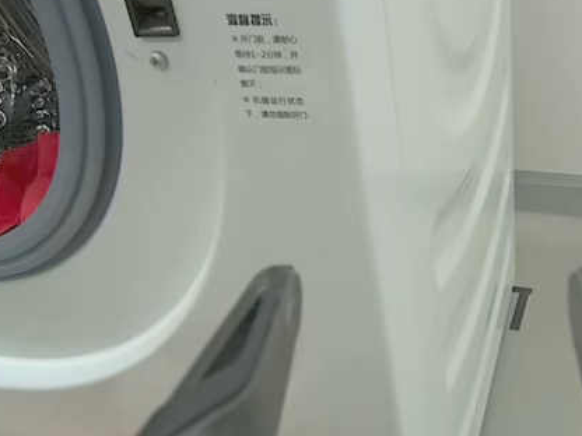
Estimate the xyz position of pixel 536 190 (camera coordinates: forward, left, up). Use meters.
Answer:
(0.970, -0.355, 0.046)

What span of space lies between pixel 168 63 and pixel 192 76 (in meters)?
0.013

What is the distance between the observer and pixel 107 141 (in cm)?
36.8

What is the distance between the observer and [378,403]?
371 millimetres

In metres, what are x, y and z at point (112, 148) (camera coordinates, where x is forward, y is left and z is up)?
(0.369, 0.088, 0.035)

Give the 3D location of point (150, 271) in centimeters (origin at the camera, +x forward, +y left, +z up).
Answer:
(40.4, 7.8, -2.9)

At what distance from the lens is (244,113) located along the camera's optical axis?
30.4 centimetres

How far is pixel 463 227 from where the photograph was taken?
1.645 ft

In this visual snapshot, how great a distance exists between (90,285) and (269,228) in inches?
5.92

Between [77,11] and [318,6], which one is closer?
[318,6]

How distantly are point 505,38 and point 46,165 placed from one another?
430 millimetres

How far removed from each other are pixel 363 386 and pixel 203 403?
0.297 m

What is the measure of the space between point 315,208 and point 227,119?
0.054 meters

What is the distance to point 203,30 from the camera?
0.968 ft

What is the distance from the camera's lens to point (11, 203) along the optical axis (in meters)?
0.471

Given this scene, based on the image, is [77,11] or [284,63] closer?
[284,63]

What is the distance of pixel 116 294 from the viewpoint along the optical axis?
0.426m

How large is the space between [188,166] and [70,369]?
7.45 inches

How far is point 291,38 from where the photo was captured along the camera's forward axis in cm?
28.0

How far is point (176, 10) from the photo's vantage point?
1.029ft
